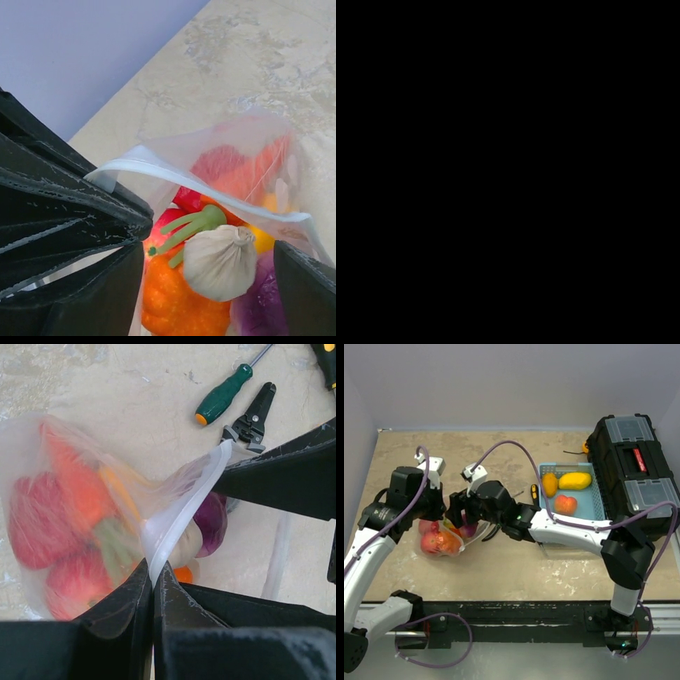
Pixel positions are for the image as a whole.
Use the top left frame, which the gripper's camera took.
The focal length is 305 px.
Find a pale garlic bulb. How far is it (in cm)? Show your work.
Pixel: (220, 262)
Edge pixels: (218, 301), (221, 225)
Apparent size = sqrt((221 - 218)**2 + (301 - 225)**2) = 76 px
True size ~ 4.4 cm
Distance from the camera = focal length * true size / apparent size = 305 * 4.4 / 76 = 17.7 cm
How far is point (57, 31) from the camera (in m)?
0.424
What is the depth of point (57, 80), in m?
0.462
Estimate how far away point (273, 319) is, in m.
0.185
